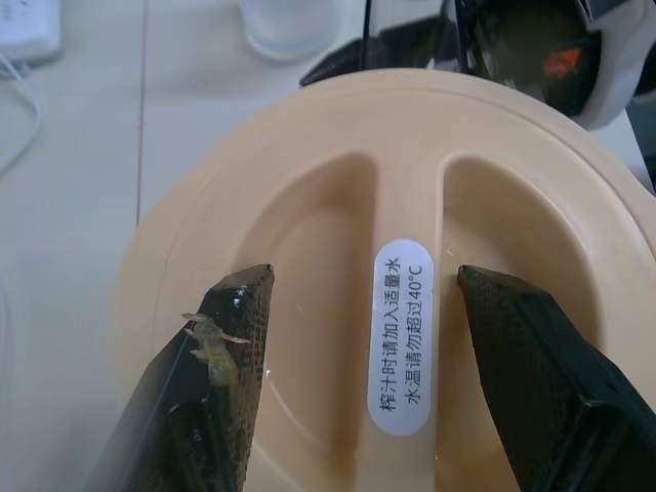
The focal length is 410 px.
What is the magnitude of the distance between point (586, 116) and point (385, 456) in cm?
14.1

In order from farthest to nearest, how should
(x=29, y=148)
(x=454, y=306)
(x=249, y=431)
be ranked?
(x=29, y=148) → (x=454, y=306) → (x=249, y=431)

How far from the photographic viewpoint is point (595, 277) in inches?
3.72

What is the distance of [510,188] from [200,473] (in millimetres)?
93

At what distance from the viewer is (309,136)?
0.355 ft

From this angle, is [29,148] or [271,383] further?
[29,148]

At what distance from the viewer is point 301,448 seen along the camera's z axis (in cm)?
9.6

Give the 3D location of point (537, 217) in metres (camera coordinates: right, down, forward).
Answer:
(0.054, -0.007, 0.101)

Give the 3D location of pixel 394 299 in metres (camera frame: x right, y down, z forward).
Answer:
(0.015, 0.012, 0.088)

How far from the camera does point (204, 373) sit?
0.063 meters

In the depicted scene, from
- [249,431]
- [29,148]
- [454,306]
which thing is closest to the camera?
[249,431]

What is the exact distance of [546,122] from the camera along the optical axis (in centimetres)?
10.6

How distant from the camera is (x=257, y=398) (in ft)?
0.283

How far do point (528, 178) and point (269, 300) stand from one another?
0.073 meters

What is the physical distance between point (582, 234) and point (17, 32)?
505 millimetres

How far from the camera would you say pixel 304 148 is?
0.107 m

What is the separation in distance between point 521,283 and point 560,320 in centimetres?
1.8

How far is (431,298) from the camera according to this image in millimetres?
89

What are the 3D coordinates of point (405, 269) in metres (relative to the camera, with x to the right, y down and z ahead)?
(0.018, 0.005, 0.091)

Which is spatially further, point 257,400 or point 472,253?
point 472,253

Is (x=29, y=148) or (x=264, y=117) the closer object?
(x=264, y=117)

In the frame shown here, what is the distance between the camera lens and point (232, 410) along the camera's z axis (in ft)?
0.221

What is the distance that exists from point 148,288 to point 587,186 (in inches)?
4.48
